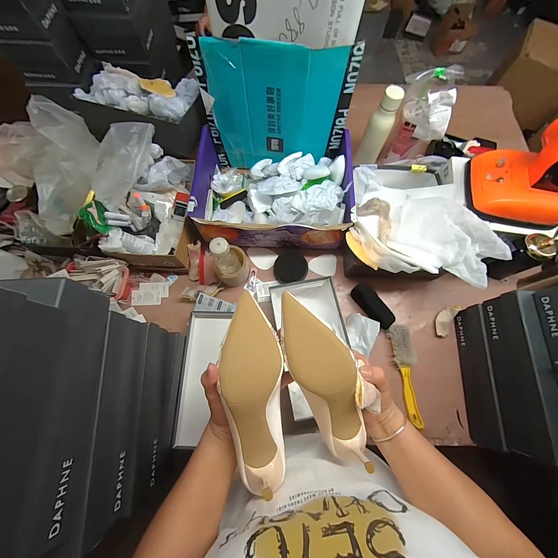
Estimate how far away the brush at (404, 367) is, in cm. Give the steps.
Opposite edges: (395, 323), (422, 430)
Real size parallel to the image plane ≈ 26.3 cm
Apparent size = √((422 − 395)² + (430 − 323)²) = 110 px
Focal length ≈ 250 px
Distance from the camera = focal length × real size ÷ apparent size = 250 × 26.3 ÷ 110 = 59.8 cm
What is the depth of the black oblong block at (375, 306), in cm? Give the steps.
Opposite edges: (355, 285), (390, 326)
Real size parallel to the image plane ≈ 14.1 cm
Apparent size = √((390 − 355)² + (326 − 285)²) = 54 px
Distance from the camera = focal length × real size ÷ apparent size = 250 × 14.1 ÷ 54 = 65.3 cm
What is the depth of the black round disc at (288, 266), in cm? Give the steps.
Opposite edges: (272, 267), (308, 267)
Real size parallel to the image plane ≈ 9.8 cm
Apparent size = 308 − 272 = 36 px
Distance from the camera = focal length × real size ÷ apparent size = 250 × 9.8 ÷ 36 = 68.1 cm
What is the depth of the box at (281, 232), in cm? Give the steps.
Opposite edges: (191, 187), (353, 187)
Real size parallel to the image plane ≈ 44.8 cm
Apparent size = 353 − 191 = 162 px
Distance from the camera = focal length × real size ÷ apparent size = 250 × 44.8 ÷ 162 = 69.1 cm
